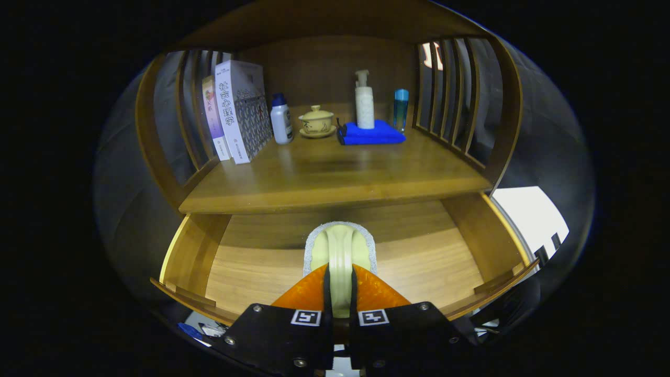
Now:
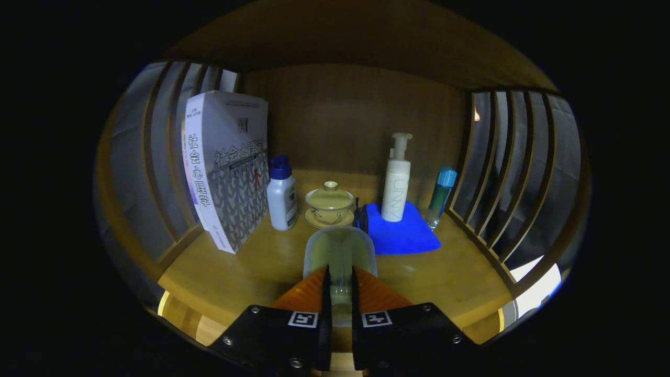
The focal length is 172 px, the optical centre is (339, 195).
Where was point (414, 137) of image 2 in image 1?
[372, 74]
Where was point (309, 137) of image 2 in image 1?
[294, 83]
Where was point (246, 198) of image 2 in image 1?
[255, 124]
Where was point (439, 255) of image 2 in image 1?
[407, 147]
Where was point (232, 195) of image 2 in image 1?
[247, 118]
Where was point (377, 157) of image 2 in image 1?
[348, 91]
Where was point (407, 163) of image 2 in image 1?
[369, 88]
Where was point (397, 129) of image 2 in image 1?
[359, 70]
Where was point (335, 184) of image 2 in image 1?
[319, 106]
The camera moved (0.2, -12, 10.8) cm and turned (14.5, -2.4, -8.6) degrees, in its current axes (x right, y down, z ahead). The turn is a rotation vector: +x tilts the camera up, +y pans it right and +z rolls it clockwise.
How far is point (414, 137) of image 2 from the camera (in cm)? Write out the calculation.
In image 1: (372, 74)
Lens distortion: too large to triangulate
Depth by eye ~ 31.5 cm
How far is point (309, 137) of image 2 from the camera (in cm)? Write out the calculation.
In image 1: (294, 83)
Lens distortion: too large to triangulate
Depth by eye ~ 32.2 cm
